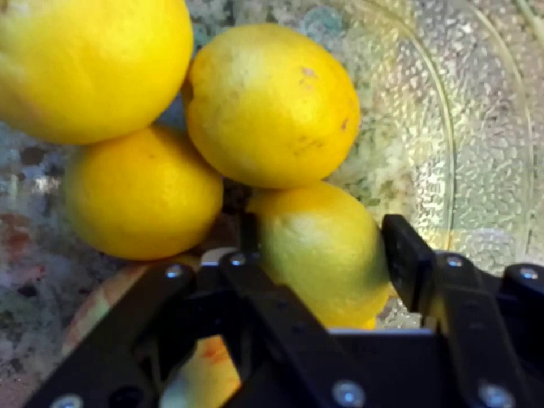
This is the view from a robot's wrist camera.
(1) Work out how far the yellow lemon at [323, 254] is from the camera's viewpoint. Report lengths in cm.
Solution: It's roughly 15.1 cm from the lens.
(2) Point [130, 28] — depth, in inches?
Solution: 4.2 in from the camera.
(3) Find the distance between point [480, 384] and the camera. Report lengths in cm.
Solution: Looks like 7.3 cm.
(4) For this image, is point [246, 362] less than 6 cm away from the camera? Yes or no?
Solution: no
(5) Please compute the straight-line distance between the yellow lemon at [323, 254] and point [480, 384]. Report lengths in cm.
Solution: Around 8.0 cm.
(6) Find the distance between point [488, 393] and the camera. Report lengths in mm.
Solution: It's 72 mm away.
